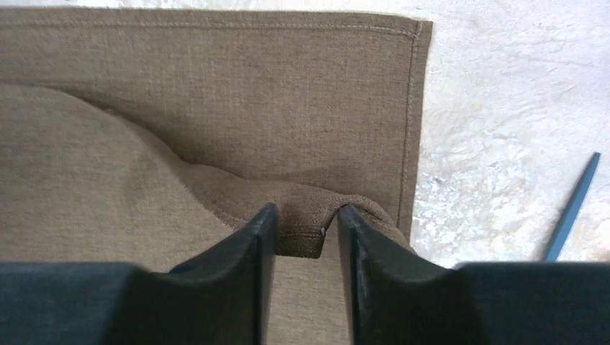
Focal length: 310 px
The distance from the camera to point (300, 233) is 16.2cm.
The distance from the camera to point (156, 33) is 18.3cm.
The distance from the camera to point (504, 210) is 21.3cm.
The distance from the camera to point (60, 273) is 3.3cm.
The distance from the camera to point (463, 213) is 21.2cm.
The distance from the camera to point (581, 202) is 21.0cm.
